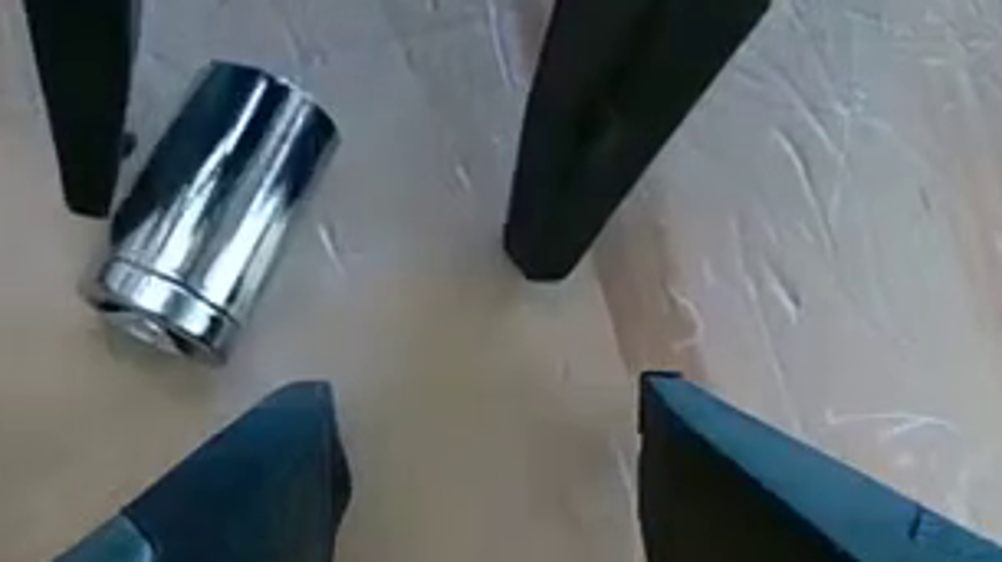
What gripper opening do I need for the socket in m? 0.016 meters
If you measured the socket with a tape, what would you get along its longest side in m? 0.029 meters
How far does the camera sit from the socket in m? 0.103 meters
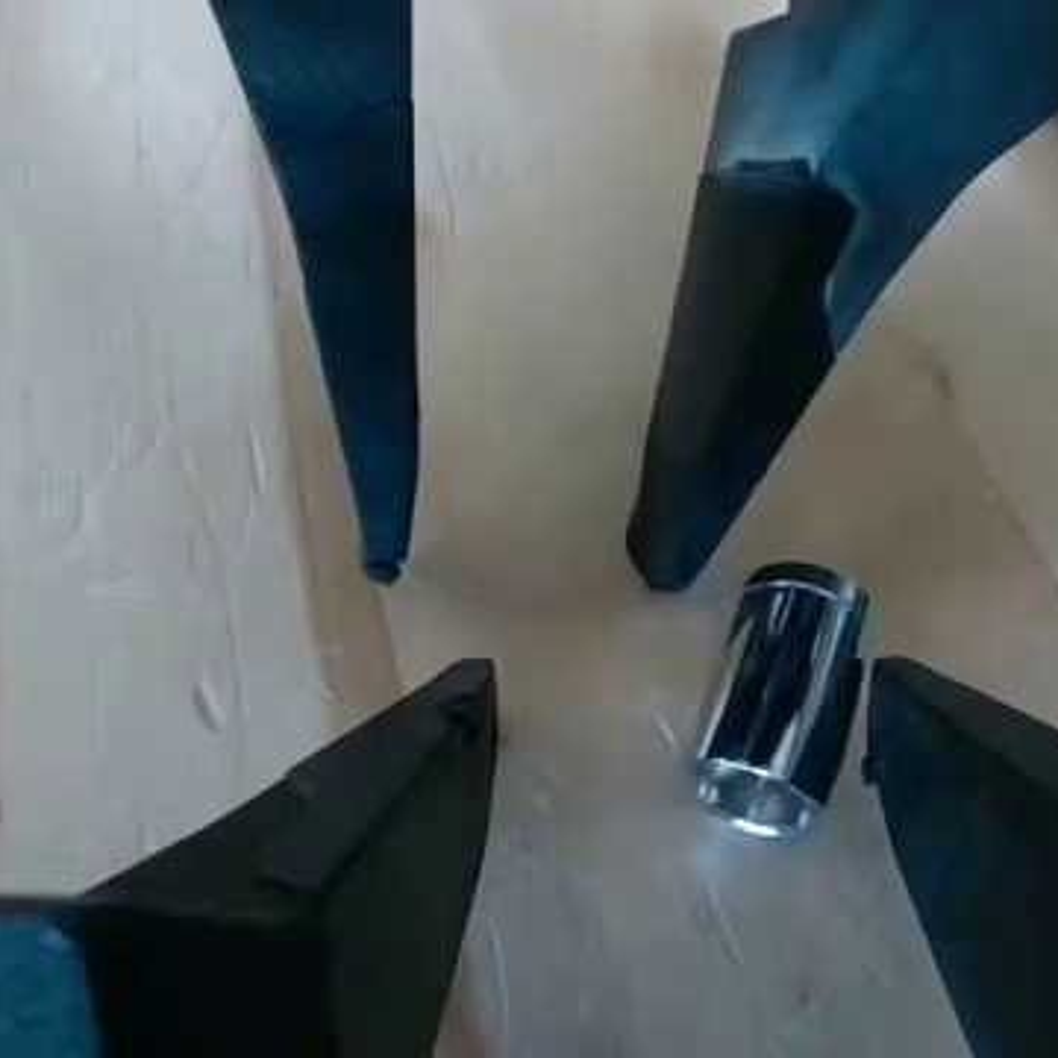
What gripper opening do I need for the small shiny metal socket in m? 0.015 meters
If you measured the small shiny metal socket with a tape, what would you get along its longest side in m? 0.031 meters
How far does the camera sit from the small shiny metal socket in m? 0.104 meters
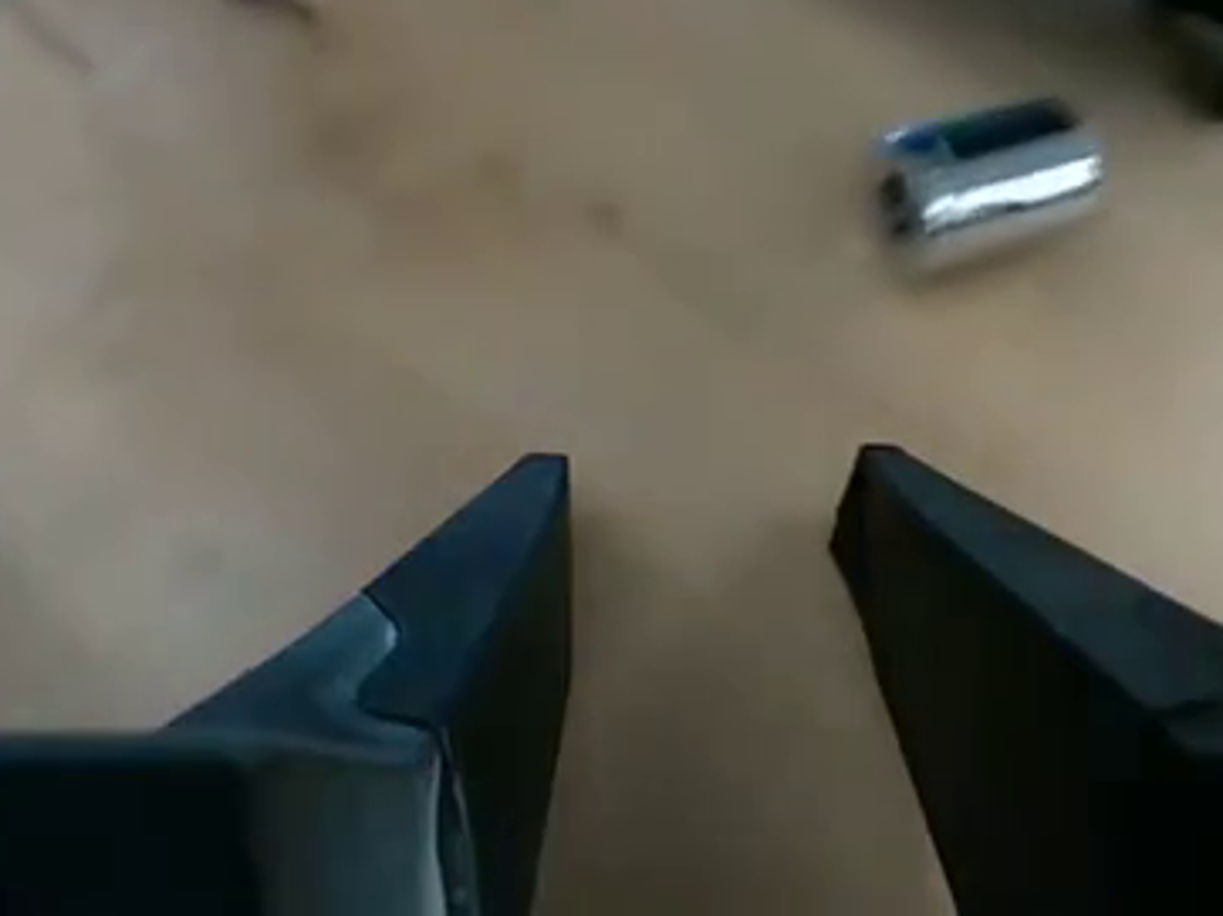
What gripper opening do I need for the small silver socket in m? 0.016 meters
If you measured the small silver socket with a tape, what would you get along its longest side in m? 0.026 meters
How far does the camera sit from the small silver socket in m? 0.126 meters
